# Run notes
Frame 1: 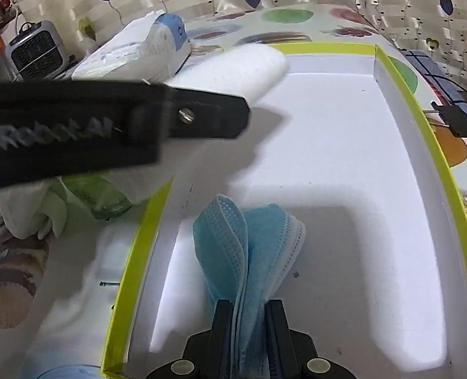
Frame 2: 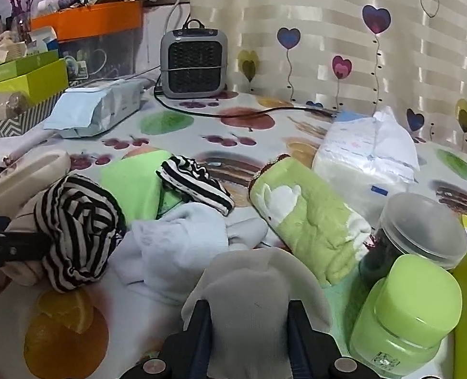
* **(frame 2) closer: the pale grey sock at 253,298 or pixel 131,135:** The pale grey sock at 253,298.
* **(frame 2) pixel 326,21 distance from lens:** 50.7 cm.
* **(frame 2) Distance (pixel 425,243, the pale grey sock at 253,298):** 12.3 cm.
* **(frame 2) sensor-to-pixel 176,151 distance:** 34.9 cm.
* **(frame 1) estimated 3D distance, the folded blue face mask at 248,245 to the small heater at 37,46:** 61.3 cm.
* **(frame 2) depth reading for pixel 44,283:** 18.2 cm.
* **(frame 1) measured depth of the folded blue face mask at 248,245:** 12.4 cm.
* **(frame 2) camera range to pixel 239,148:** 36.3 cm.
